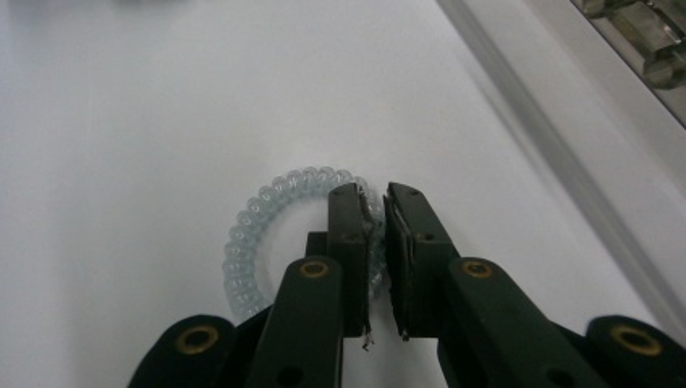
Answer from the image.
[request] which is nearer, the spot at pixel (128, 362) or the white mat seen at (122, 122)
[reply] spot at pixel (128, 362)
